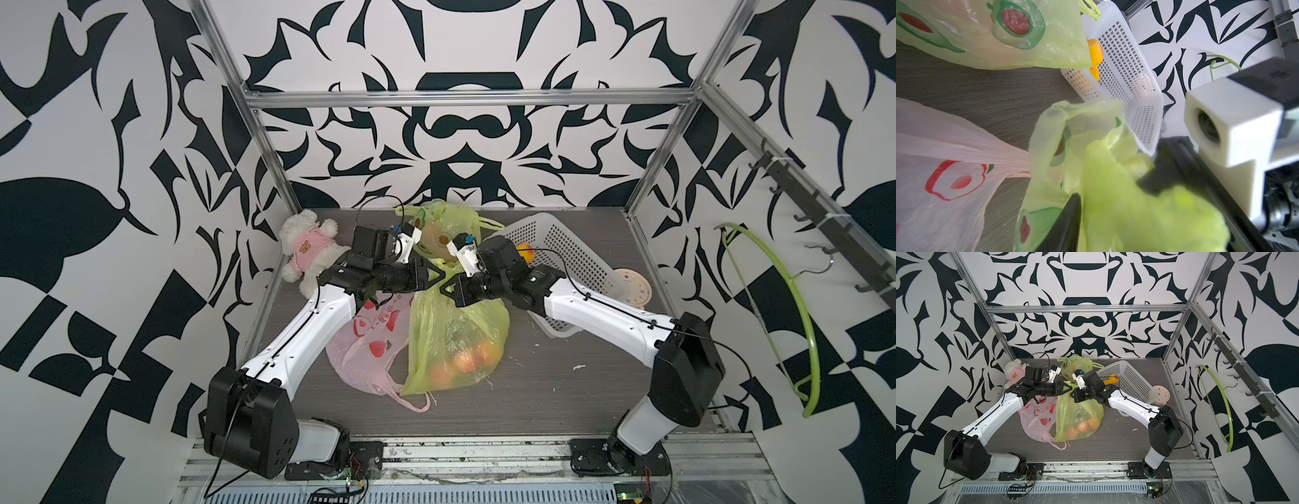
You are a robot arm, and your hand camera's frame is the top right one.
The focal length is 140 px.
- How far past the fingertips, in the pointing direction, is the pink bag at <950, 174>?
1) 7 cm
2) 4 cm
- 1
- How far should you strafe to line up with the pink bag at <950, 174>?
1) right 19 cm
2) left 19 cm
- 2
